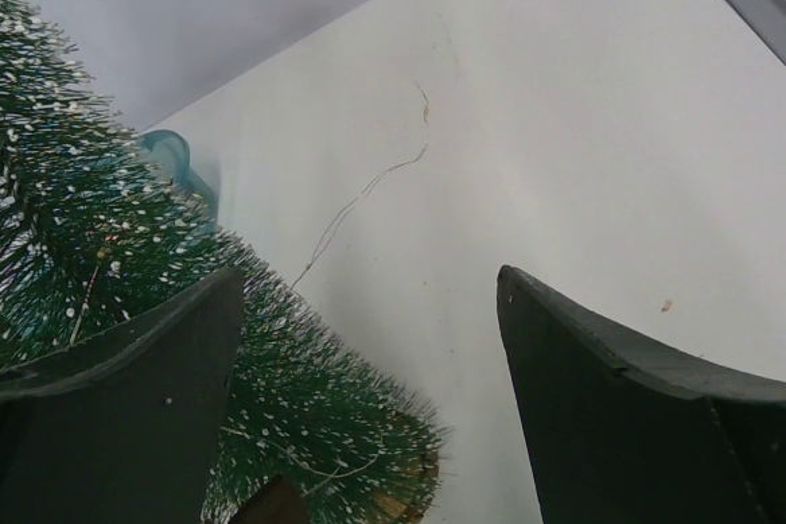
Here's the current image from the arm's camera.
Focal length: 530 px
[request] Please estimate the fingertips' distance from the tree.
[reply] 83 mm
